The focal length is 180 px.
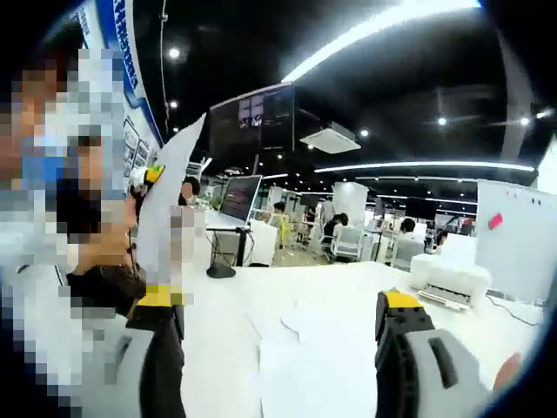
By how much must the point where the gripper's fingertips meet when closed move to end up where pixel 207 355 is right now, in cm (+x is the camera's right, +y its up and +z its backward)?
(-13.2, -18.7, -9.0)

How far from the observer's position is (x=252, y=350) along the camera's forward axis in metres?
0.258

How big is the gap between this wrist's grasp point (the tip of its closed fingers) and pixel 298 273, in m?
0.645

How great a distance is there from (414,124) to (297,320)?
3605 millimetres

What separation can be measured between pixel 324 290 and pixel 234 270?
333 mm

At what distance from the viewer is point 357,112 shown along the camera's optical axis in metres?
2.670

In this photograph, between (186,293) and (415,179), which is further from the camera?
(415,179)

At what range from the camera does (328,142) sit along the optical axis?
3.411m

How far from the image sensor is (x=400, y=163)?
3.745m

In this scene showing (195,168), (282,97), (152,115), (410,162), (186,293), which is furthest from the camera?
(195,168)

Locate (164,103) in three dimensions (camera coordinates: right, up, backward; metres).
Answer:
(-2.388, 2.249, -2.763)

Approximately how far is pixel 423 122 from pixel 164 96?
15.945ft

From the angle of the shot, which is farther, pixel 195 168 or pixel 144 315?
pixel 195 168

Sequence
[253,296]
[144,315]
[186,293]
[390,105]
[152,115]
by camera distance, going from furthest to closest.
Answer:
[152,115], [390,105], [253,296], [186,293], [144,315]

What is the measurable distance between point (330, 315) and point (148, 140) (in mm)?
4419

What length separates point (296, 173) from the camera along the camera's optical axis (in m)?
5.489

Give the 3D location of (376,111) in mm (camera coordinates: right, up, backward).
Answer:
(1640, 1697, -2449)

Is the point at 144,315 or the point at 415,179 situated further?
the point at 415,179

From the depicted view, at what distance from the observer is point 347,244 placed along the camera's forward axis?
3.139 m

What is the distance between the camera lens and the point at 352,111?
2657 mm

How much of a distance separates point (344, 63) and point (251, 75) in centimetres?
133.0

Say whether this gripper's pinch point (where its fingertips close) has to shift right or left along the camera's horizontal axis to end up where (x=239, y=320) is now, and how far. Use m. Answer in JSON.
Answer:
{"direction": "left", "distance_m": 0.101}

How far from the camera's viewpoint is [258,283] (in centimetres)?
58.1

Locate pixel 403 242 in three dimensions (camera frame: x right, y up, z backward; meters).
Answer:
(1.706, -0.433, -2.084)

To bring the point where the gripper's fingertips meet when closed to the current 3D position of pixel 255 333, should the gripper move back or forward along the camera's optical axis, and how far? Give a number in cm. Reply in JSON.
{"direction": "forward", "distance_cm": 18.4}

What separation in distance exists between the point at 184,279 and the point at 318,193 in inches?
214.09

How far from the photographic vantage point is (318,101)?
262.6 centimetres
